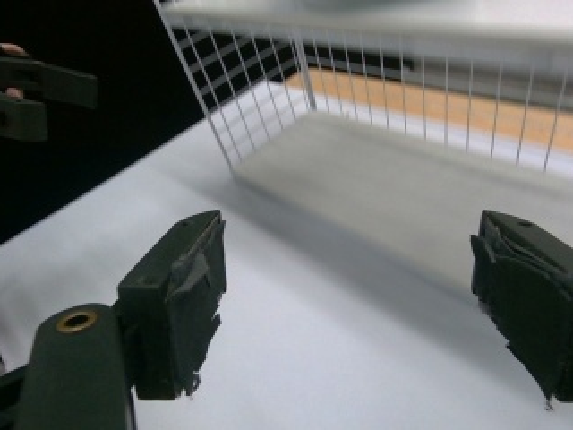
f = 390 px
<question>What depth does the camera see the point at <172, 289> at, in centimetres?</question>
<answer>7.4 cm from the camera.</answer>
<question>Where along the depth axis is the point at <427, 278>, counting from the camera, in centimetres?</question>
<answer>The depth is 31.6 cm.</answer>
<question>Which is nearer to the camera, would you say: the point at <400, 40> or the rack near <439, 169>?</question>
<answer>The point at <400, 40> is nearer.</answer>
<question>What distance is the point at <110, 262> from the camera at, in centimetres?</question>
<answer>The depth is 44.2 cm.</answer>
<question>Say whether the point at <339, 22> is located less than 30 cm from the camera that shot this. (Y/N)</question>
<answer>Y</answer>
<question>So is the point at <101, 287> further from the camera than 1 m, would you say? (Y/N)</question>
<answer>N</answer>
